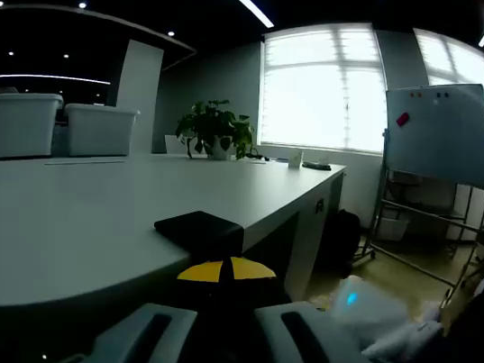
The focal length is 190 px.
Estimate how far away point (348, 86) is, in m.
1.884
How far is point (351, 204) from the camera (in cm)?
183.5
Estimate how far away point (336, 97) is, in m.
2.010
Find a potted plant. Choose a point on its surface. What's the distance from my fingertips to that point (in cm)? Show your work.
Where the fingertips would meet: at (223, 236), depth ≈ 12.4 cm
Potted plant: at (215, 128), depth ≈ 96.4 cm
Forward = object depth − fingertip depth = 96.4 − 12.4 = 84.0 cm
Right of the fingertips ≈ -5.6 cm
Down from the fingertips ≈ -23.5 cm
Straight-line distance = √(forward² + right² + down²) = √(84.0² + (-5.6)² + (-23.5)²) = 87.4 cm
